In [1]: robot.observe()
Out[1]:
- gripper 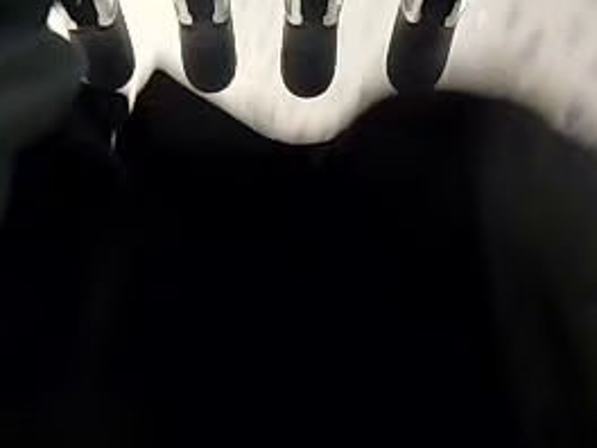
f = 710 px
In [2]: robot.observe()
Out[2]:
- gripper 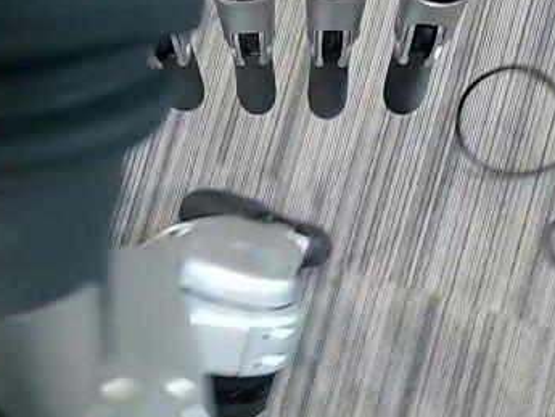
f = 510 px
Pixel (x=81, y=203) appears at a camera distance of 0.064 metres.
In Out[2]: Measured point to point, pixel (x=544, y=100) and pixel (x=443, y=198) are 0.162 metres apart.
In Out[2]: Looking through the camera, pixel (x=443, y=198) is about 0.583 metres away.
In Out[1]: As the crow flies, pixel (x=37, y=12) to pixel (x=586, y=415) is 0.100 metres.
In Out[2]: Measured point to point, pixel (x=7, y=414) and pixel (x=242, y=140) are 0.508 metres apart.
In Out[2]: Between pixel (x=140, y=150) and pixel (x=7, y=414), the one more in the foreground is pixel (x=7, y=414).
